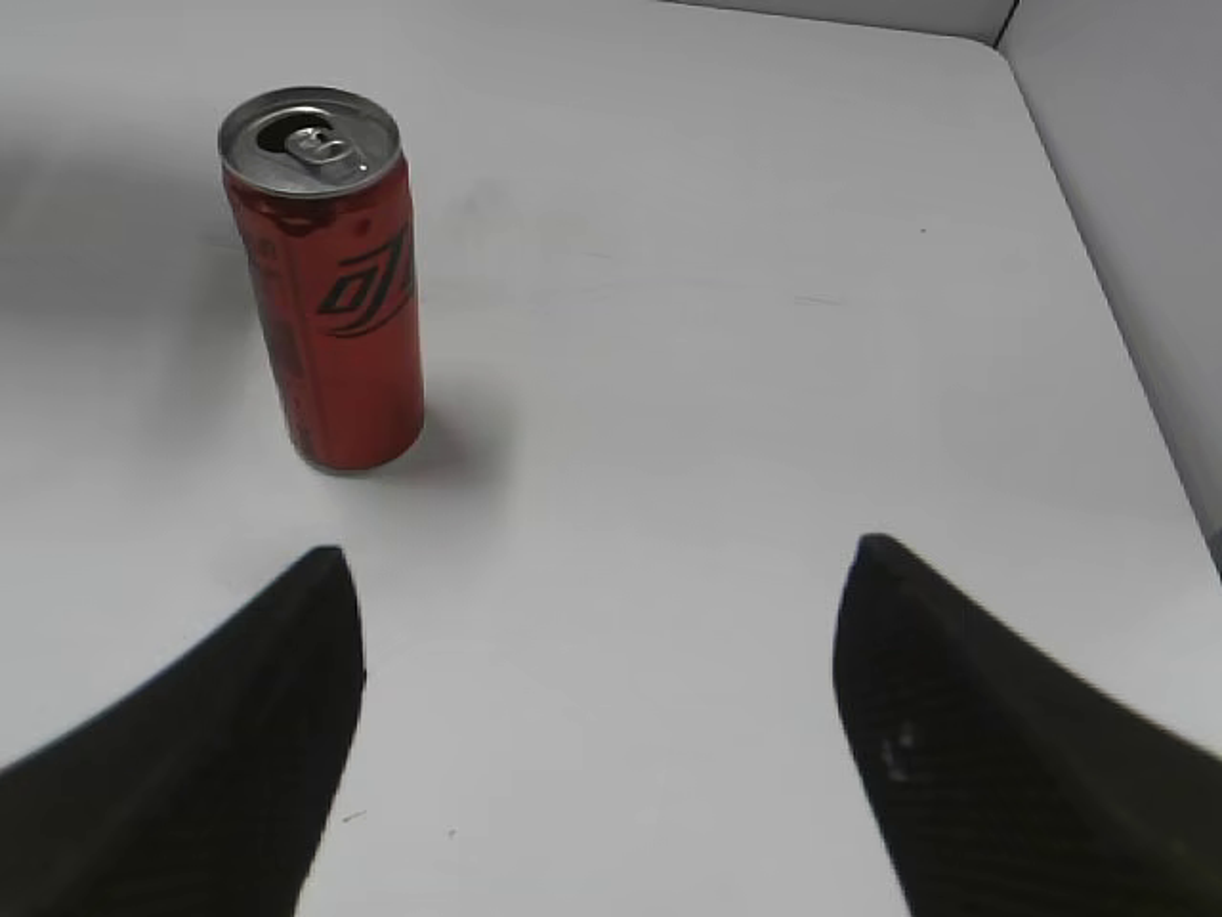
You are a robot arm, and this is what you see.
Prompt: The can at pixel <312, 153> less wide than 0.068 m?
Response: yes

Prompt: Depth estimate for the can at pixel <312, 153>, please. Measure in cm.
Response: 28.1

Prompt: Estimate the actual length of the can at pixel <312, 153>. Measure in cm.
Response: 14.5

